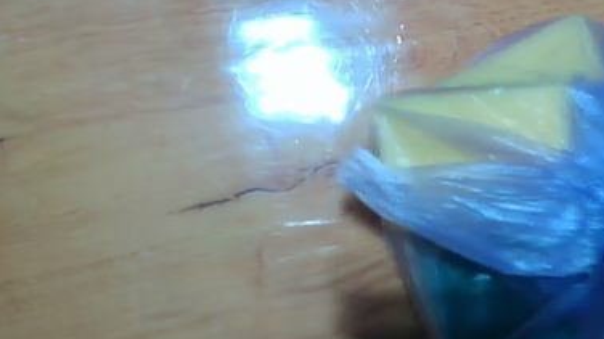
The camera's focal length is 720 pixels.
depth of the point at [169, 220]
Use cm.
roughly 43.9 cm

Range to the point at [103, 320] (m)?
roughly 0.441 m

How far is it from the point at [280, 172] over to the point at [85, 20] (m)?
roughly 0.141 m

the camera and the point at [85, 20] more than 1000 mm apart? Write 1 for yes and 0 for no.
0

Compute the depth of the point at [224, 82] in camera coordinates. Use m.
roughly 0.438 m

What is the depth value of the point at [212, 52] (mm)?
roughly 438 mm

